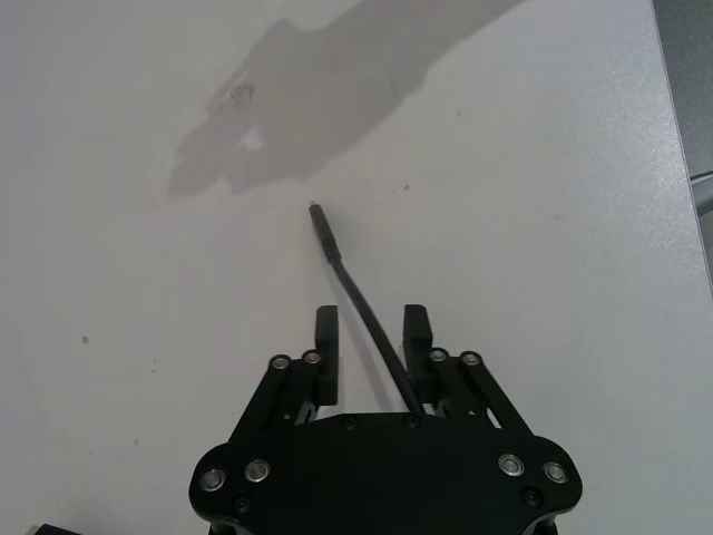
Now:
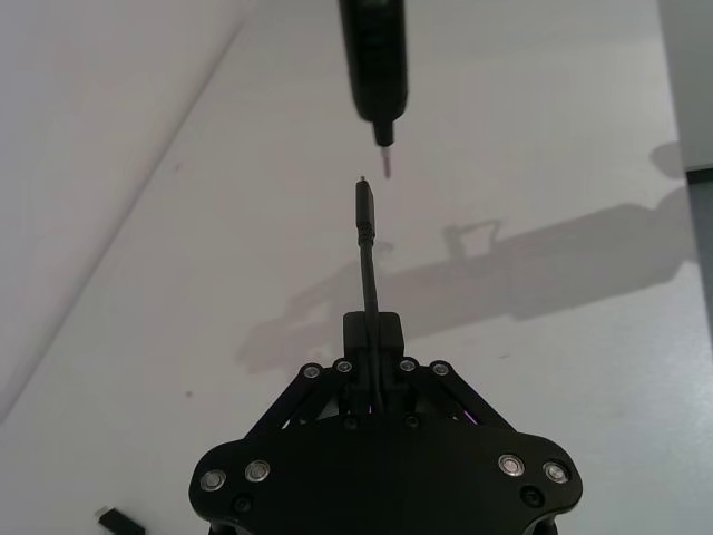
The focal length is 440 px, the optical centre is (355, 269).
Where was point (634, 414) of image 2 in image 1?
[589, 195]
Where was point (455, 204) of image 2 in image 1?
out of view
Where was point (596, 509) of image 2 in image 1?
[552, 322]
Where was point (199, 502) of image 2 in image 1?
on the gripper
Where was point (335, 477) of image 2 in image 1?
on the gripper
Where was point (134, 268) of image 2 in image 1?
out of view
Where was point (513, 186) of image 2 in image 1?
out of view
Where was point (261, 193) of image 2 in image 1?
[100, 57]
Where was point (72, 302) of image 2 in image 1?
out of view
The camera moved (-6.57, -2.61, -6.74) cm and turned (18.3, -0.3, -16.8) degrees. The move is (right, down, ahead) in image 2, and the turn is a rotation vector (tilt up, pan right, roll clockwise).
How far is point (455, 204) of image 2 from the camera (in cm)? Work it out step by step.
Match in image 1: out of view, so can't triangulate
Depth ≈ 40.3 cm
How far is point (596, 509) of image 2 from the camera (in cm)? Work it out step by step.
Match in image 1: (552, 322)
Lens distortion: small
Without the rotation = (552, 322) rotated by (-18.3, 0.3, 16.8) degrees = (530, 539)
Disparity in x = 530 − 596 = -66 px
Pixels from centre = 530 − 355 = 175 px
Depth = (focal length × move right − pixels from centre × move ahead) ÷ disparity = (440 × (-6.57) − 175 × (-6.74)) ÷ (-66) = (-2890.8 − (-1179.5)) ÷ (-66) = -1711.3 ÷ (-66) = 25.9 cm
